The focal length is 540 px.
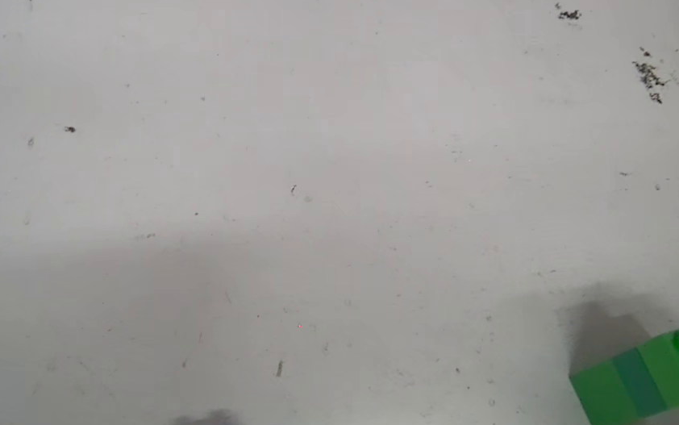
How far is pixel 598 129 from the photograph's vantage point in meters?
0.469

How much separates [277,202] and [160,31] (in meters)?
0.158

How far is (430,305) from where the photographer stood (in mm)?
345

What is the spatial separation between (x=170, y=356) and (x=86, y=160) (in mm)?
129

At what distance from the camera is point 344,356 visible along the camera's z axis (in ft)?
1.030

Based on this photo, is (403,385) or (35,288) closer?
(35,288)

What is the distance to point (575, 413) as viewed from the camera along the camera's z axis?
33.7cm

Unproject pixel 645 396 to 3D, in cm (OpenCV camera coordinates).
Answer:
(15.9, 9.0, 29.9)

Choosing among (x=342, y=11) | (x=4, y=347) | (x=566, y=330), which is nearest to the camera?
(x=4, y=347)

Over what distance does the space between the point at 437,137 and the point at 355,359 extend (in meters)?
0.179

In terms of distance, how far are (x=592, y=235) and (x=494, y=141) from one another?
9.5 cm

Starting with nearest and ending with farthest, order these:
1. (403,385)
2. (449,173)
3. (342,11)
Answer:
(403,385), (449,173), (342,11)

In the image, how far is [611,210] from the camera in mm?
427

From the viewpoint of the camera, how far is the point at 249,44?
41.1 cm

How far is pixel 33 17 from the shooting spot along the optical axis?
1.212 ft

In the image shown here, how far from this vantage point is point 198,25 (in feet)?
1.334

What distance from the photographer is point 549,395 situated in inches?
13.33

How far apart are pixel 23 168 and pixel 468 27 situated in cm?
37.4

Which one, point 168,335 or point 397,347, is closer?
point 168,335

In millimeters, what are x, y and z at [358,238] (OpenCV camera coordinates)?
(11, 15, 354)

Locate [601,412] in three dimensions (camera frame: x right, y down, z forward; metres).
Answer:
(0.150, 0.108, 0.328)

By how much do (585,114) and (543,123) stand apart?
0.047 meters

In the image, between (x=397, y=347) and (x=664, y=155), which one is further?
(x=664, y=155)
